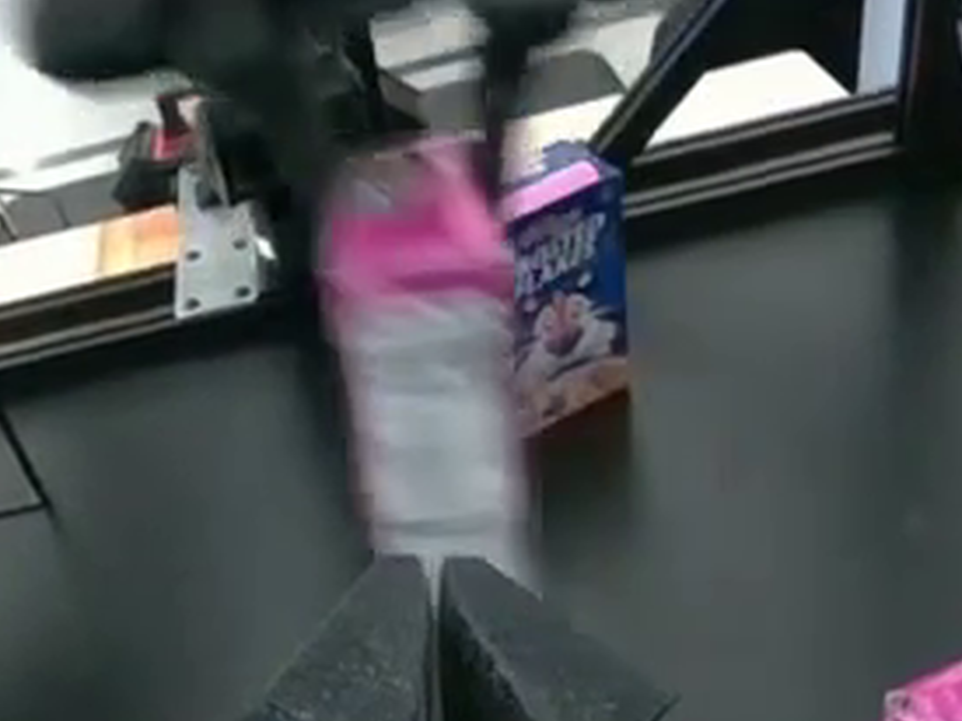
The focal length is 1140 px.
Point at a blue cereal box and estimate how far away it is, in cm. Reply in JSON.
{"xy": [564, 204], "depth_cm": 48.1}
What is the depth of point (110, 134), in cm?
272.4
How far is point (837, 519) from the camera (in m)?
0.468
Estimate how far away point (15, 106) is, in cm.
296.4
